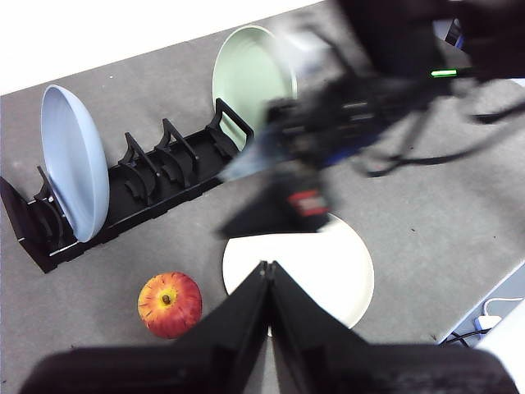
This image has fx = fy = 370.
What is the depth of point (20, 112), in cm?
68.2
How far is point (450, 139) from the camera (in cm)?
71.0
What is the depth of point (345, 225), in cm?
54.1
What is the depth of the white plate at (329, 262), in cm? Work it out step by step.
True size ≈ 20.0 cm
Edges: (229, 240), (373, 280)
Size in the image = √((373 − 229)² + (280 − 240)²) = 149 px
Depth = focal length × true size ÷ size in the image = 370 × 20.0 ÷ 149 = 49.7 cm
